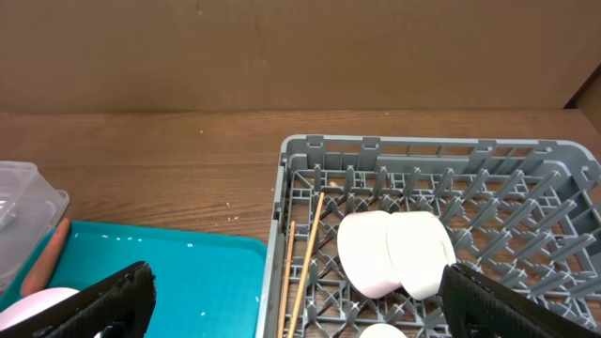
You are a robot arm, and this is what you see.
Operator: The teal tray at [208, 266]: nearer than 20 cm to the end effector's fingertips?
Robot: no
Operator: Figure out the three-component gripper-frame offset to the chopstick at [299, 299]. Give it in centimetres.
Robot: About 0.0 cm right, 26.3 cm down and 23.1 cm forward.
